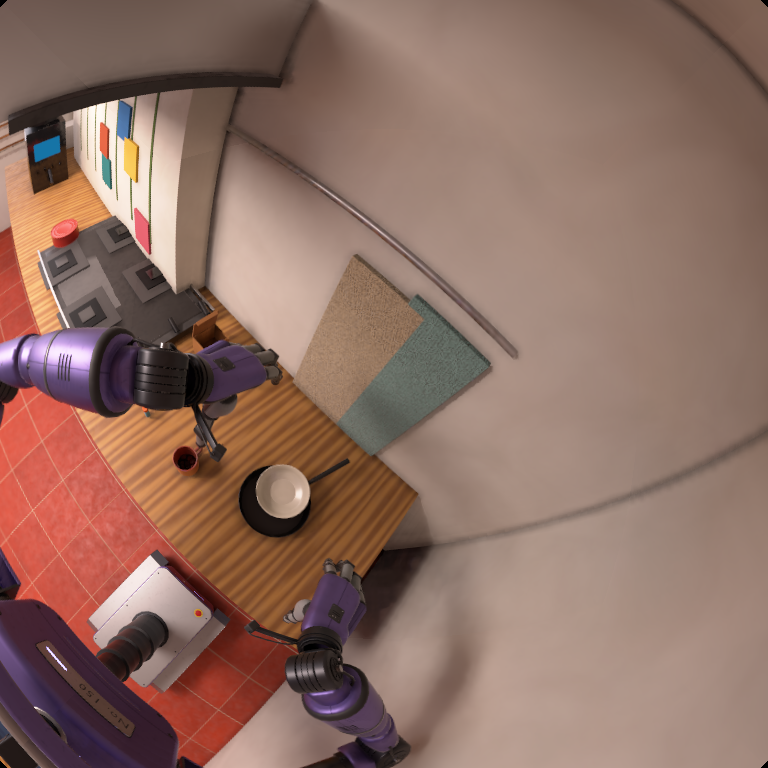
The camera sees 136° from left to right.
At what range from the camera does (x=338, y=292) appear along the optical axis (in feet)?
3.010

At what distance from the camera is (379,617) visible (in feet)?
4.413

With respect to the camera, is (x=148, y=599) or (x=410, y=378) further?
(x=148, y=599)

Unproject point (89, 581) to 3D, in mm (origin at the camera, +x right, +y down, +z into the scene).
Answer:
(-1715, 1150, 1070)

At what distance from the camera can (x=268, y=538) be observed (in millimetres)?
997

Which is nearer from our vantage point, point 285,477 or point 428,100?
point 428,100

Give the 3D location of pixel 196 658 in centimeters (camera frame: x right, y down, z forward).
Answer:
(-108.0, 158.2, 116.4)

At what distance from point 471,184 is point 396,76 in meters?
0.309

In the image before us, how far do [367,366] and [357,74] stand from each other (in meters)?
0.845

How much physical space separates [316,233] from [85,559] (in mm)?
2157

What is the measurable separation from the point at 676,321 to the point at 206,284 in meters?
1.743

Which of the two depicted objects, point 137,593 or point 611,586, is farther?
point 137,593

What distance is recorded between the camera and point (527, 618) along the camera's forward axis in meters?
0.718

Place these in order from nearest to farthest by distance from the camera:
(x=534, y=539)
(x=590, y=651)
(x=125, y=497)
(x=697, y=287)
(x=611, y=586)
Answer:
1. (x=697, y=287)
2. (x=590, y=651)
3. (x=611, y=586)
4. (x=534, y=539)
5. (x=125, y=497)

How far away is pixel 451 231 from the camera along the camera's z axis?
65.7 centimetres

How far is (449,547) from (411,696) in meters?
0.793

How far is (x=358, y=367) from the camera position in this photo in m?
1.060

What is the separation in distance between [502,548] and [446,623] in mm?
369

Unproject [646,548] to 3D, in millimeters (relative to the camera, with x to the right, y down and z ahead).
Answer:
(676, 423, 564)

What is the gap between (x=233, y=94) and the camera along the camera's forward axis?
0.650 m

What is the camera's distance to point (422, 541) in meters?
1.640

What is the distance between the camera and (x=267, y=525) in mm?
1015

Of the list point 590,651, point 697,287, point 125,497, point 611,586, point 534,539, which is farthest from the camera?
point 125,497
